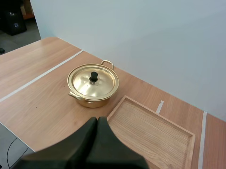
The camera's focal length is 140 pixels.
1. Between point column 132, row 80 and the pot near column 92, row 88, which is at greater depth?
point column 132, row 80
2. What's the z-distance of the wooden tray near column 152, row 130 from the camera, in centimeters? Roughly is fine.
43 cm
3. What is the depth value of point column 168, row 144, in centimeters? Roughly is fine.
41 cm
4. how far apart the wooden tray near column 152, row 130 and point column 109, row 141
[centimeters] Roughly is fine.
39 cm
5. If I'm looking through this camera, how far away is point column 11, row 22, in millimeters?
1717 mm
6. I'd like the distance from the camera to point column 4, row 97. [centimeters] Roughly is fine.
44 cm
